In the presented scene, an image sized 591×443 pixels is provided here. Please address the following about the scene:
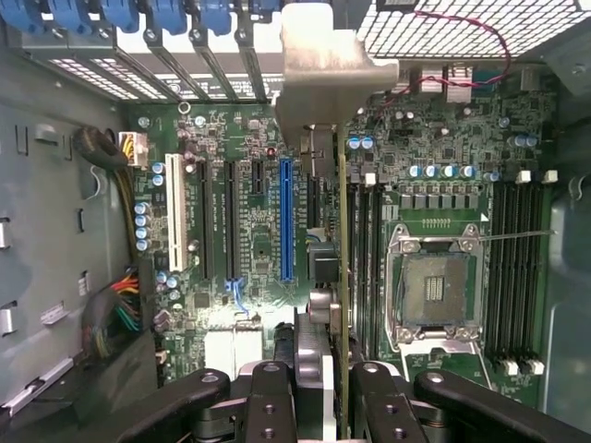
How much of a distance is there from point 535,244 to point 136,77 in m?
0.303

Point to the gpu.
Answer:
(343,278)

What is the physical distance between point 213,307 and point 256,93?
163 mm

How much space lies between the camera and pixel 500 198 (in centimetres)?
27.6

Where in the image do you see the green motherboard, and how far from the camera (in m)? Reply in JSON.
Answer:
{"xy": [250, 184], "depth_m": 0.275}

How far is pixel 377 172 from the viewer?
276 mm

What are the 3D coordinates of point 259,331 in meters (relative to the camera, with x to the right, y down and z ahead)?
(-0.027, 0.083, 0.283)

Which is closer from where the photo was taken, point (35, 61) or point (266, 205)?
point (35, 61)

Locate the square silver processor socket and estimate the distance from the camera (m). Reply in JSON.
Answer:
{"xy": [433, 292], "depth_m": 0.285}

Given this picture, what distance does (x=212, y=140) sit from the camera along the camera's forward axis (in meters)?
0.271

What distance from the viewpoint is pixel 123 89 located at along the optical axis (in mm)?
229

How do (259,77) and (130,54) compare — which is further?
(259,77)

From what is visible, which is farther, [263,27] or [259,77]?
[259,77]

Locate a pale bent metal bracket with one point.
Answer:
(319, 82)

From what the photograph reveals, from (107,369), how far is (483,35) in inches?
10.91

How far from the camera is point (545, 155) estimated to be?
0.907ft

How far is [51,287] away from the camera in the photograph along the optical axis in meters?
0.191

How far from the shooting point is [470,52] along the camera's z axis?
0.728 ft

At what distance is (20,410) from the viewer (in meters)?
0.163

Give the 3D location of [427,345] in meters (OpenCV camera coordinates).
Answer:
(0.103, 0.093, 0.280)

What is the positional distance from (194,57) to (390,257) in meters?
0.194
